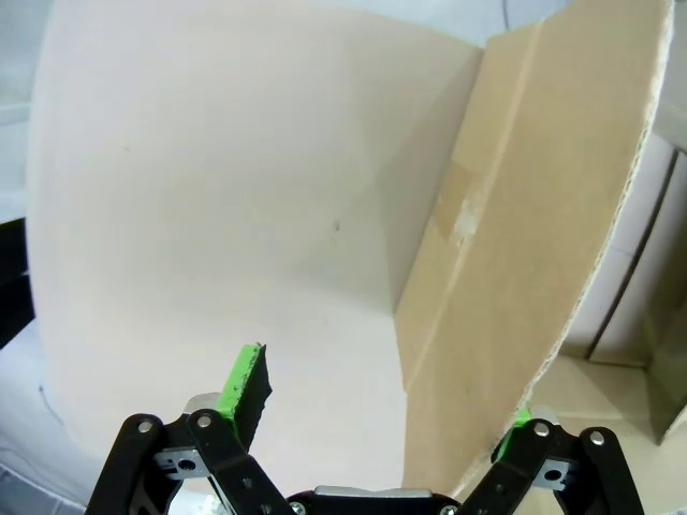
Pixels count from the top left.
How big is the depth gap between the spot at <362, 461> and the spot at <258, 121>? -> 14.4 centimeters
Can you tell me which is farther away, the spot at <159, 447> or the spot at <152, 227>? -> the spot at <152, 227>
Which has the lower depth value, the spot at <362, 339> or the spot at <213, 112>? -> the spot at <213, 112>
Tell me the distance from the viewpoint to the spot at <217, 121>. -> 28.1 centimeters
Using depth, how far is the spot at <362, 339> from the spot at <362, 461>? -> 18.1 centimeters
